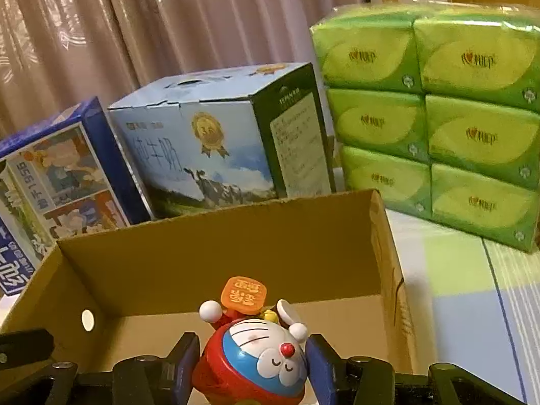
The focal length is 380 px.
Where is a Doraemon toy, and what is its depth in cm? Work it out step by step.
Location: (253, 370)
Opposite edges: (203, 349), (305, 360)
Apparent size = √((305 - 203)² + (360 - 349)²) = 103 px
Real size ≈ 3.8 cm
Depth = focal length × real size / apparent size = 380 × 3.8 / 103 = 14.0 cm
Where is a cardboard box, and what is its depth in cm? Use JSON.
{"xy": [203, 255], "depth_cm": 36.5}
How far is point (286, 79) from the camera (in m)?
0.376
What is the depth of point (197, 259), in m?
0.370
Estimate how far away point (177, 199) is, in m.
0.538
